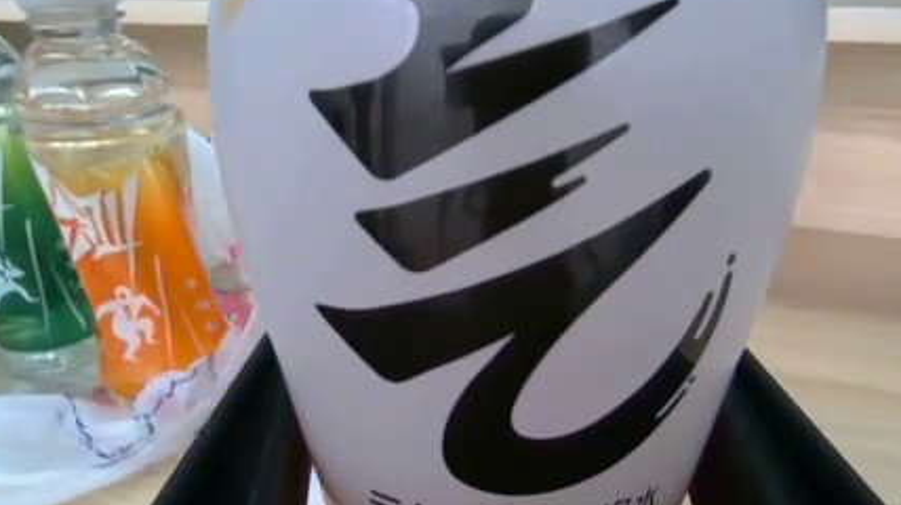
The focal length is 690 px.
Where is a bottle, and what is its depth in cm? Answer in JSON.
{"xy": [102, 118], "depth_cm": 29.2}
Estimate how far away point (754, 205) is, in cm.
6.9
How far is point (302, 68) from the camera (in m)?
0.061
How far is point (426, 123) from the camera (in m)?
0.060
